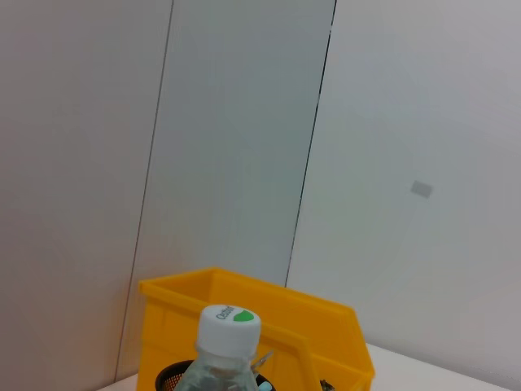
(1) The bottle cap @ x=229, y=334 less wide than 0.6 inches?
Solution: No
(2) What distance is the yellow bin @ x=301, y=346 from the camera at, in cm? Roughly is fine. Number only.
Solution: 42
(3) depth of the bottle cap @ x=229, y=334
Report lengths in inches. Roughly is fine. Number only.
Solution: 10
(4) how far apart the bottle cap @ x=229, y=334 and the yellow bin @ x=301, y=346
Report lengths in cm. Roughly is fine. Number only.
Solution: 19
